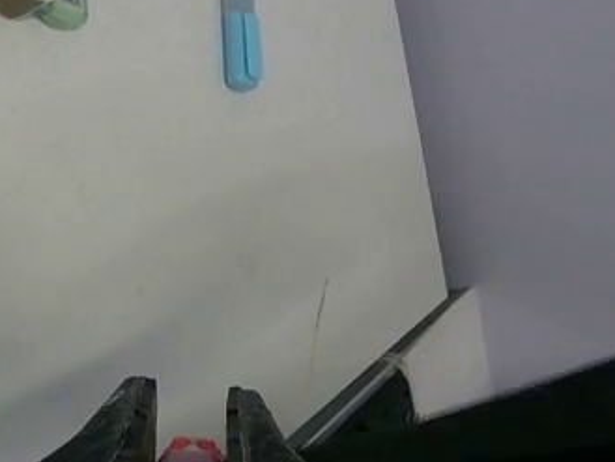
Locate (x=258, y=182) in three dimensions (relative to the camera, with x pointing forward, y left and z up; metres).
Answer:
(0.490, 0.033, 0.031)

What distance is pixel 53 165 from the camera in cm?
34.7

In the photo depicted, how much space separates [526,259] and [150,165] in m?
0.456

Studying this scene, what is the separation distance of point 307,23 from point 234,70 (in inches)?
4.71

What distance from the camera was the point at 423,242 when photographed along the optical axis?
2.311ft

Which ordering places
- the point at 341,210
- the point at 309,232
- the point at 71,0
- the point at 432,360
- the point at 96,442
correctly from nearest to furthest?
the point at 96,442 → the point at 71,0 → the point at 309,232 → the point at 341,210 → the point at 432,360

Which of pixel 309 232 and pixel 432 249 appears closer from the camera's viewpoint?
pixel 309 232

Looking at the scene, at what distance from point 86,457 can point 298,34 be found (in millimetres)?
488

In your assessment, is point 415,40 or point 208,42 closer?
point 208,42

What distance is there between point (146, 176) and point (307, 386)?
20.1 cm

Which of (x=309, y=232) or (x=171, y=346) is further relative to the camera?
(x=309, y=232)

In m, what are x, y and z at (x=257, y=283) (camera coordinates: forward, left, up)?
(0.476, 0.033, -0.034)

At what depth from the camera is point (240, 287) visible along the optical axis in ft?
1.515

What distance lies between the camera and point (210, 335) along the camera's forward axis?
432mm

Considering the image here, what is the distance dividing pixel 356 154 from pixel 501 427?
45.3 cm

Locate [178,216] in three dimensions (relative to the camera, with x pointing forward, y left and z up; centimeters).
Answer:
(41.9, 7.4, 0.8)

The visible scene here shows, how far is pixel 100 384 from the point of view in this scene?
1.163 ft

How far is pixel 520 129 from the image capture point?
717 millimetres

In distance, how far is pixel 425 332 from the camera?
2.217 ft

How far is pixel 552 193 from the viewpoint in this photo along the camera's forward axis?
71.7 centimetres

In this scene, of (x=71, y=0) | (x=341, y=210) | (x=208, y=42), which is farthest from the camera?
(x=341, y=210)

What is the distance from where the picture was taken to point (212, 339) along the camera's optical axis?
1.420ft

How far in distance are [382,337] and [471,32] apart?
29.9cm
